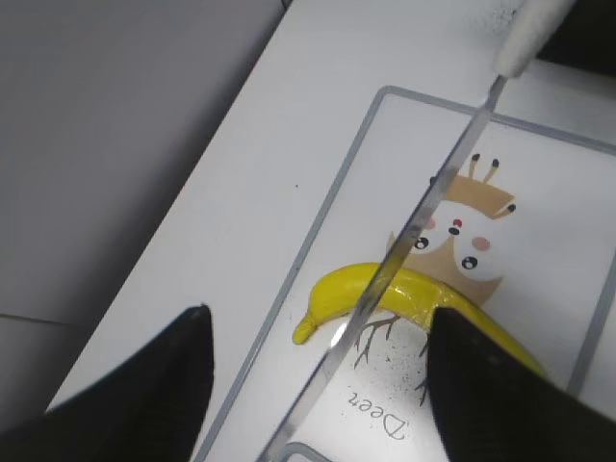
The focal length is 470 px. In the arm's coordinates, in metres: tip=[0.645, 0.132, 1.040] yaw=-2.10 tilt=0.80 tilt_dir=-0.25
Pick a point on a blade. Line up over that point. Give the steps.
Blade: at (309, 401)
Where the gripper would land: (408, 395)
Gap right in the image ≈ -0.074 m
Gap up in the image ≈ -0.004 m
Image right, in the arm's axes = (cos(yaw), sin(yaw)) = (cos(-2.10), sin(-2.10)) = (-0.505, -0.863)
Image up, in the arm's axes = (-sin(yaw), cos(yaw)) = (0.863, -0.505)
Move = gap right × image right + gap up × image up = -0.074 × (-0.505, -0.863) + (-0.004) × (0.863, -0.505) = (0.034, 0.066) m
Target = tip + move = (0.645, 0.132) + (0.034, 0.066) = (0.679, 0.198) m
Distance to move = √(0.034² + 0.066²) = 0.074 m
Lined up already (within 0.02 m)? 0.074 ≥ 0.02, so no
